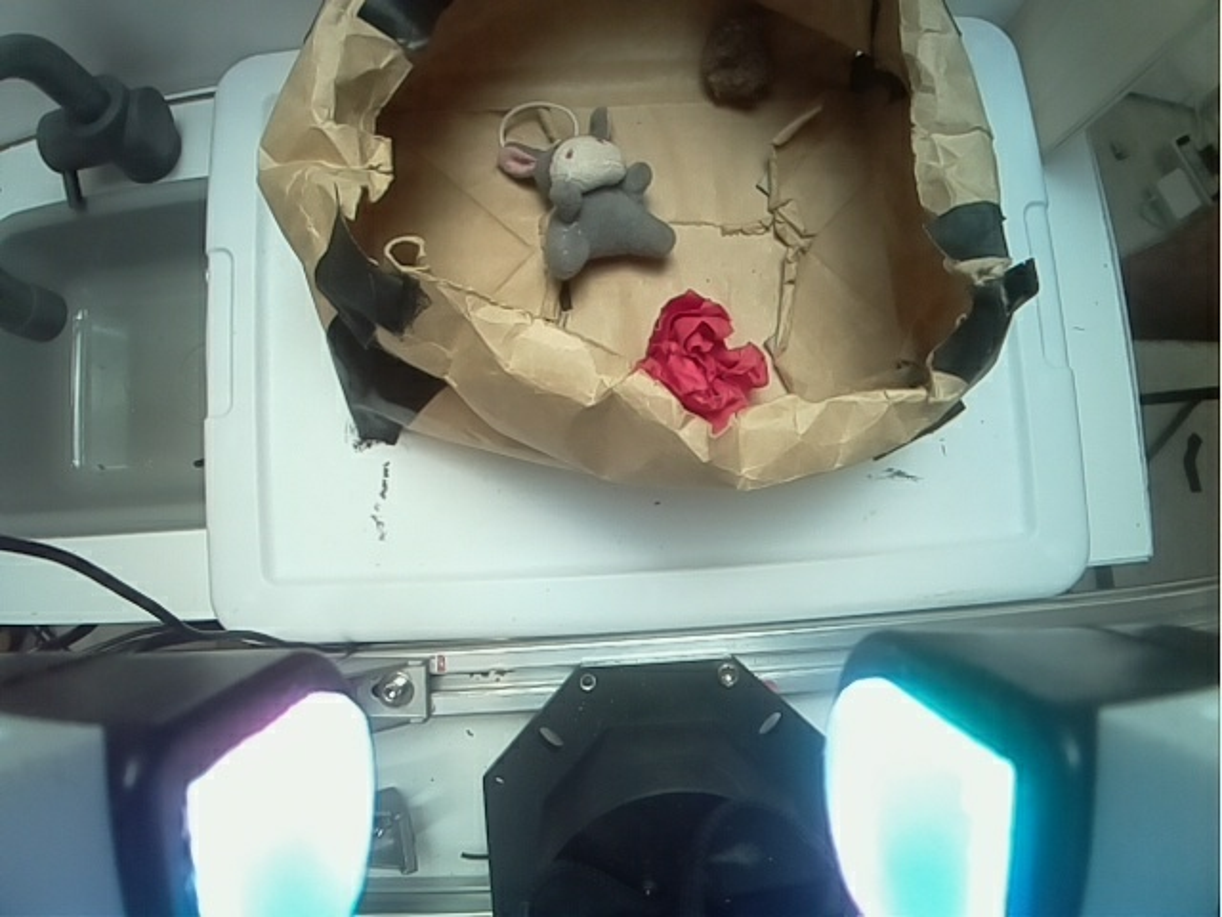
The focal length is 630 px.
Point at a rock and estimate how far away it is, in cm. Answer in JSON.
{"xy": [736, 54], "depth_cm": 27.7}
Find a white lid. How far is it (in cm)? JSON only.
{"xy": [575, 537], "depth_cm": 28.2}
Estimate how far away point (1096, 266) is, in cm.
29.3
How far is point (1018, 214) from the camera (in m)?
0.292
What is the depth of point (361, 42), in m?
0.205
